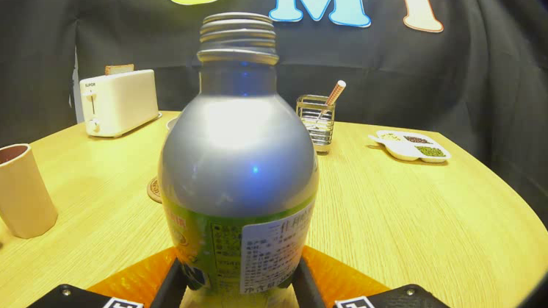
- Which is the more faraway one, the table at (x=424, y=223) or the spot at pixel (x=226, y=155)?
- the table at (x=424, y=223)
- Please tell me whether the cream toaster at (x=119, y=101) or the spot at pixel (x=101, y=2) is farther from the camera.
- the spot at pixel (x=101, y=2)
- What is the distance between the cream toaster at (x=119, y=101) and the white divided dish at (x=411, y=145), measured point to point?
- 68.3 cm
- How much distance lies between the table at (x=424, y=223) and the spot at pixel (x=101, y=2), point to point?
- 141.8 cm
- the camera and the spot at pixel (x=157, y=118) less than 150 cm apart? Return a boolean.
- true
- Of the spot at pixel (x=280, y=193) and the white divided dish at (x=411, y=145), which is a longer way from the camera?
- the white divided dish at (x=411, y=145)
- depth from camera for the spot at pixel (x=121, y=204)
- 25.9 cm
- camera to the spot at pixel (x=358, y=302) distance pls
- 7.2 cm
